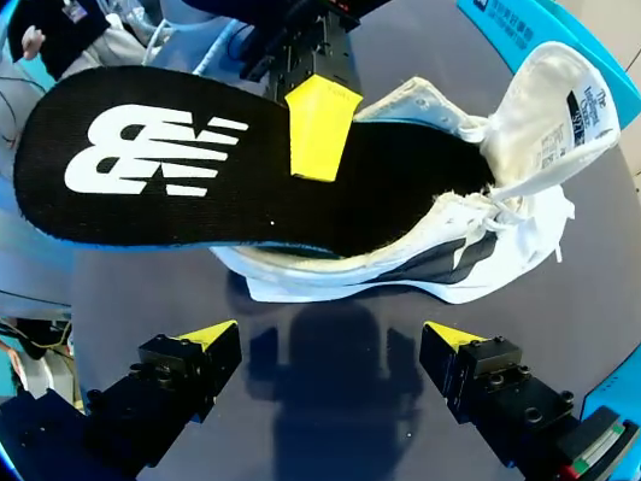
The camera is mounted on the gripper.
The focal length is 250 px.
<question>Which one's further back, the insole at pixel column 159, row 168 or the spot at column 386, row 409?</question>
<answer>spot at column 386, row 409</answer>
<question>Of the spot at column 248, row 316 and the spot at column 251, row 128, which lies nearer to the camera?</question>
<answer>spot at column 251, row 128</answer>
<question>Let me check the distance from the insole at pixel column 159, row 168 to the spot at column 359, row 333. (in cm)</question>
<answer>16.9</answer>
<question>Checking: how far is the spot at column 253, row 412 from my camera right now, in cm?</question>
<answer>16.8</answer>
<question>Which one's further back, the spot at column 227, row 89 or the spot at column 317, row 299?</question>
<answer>spot at column 317, row 299</answer>
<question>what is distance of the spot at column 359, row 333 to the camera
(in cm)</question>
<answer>18.2</answer>
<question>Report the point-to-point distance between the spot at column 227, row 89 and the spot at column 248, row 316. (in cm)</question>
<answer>16.4</answer>
